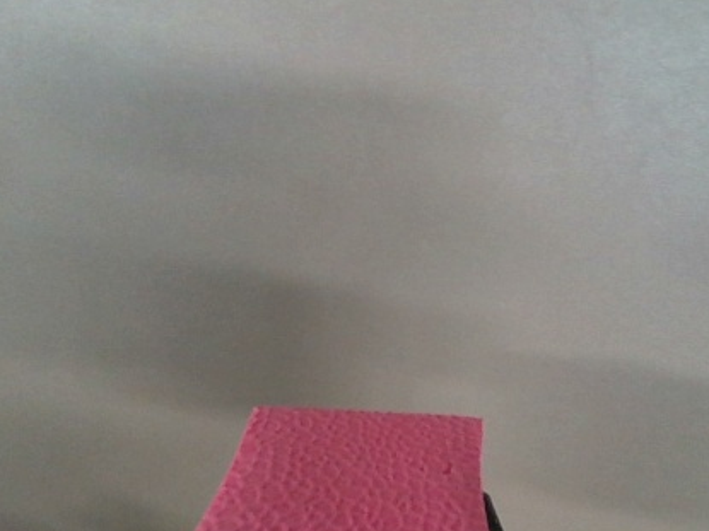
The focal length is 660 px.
**Question:** From the camera, how far is the surface at (624, 521)?
(A) 8.9 cm
(B) 53.4 cm
(C) 16.2 cm
(D) 29.4 cm
**Answer:** (D) 29.4 cm

**Question:** distance from camera to the surface at (569, 484)?
(A) 14.4 cm
(B) 20.6 cm
(C) 29.5 cm
(D) 10.1 cm
**Answer:** (C) 29.5 cm

**Question:** Less than 30 cm between the lens and the surface at (600, 4)?
(A) Yes
(B) No
**Answer:** (A) Yes

**Question:** Give the depth of the surface at (603, 530) relative to the camera.
(A) 89.8 cm
(B) 29.7 cm
(C) 17.1 cm
(D) 51.7 cm
**Answer:** (B) 29.7 cm

**Question:** Depth reading at the surface at (496, 306)?
(A) 19.9 cm
(B) 28.1 cm
**Answer:** (B) 28.1 cm

**Question:** Where along the depth axis is the surface at (67, 23), counting from the camera?
(A) 89.9 cm
(B) 50.7 cm
(C) 28.6 cm
(D) 16.1 cm
**Answer:** (C) 28.6 cm

**Question:** How far off is the surface at (636, 115) from whoever took this picture?
(A) 25.1 cm
(B) 11.7 cm
(C) 2.5 cm
(D) 5.4 cm
**Answer:** (A) 25.1 cm

